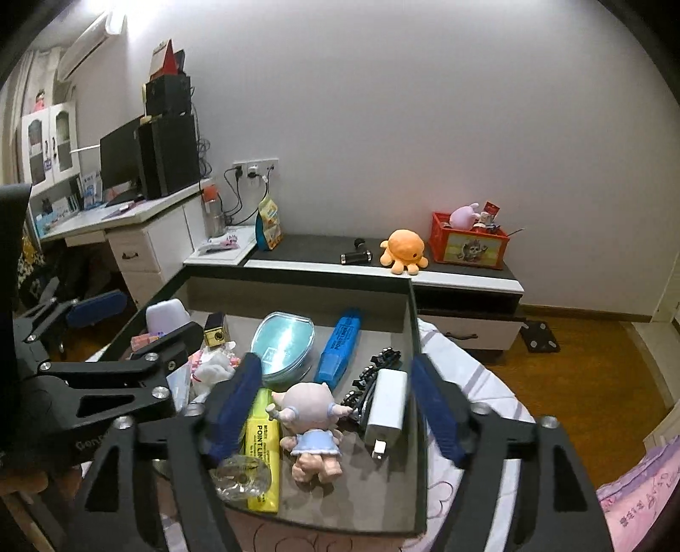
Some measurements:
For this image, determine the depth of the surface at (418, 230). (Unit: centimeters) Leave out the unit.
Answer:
118.4
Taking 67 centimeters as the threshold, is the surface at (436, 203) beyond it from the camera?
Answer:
yes
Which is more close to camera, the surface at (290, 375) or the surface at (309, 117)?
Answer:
surface at (290, 375)
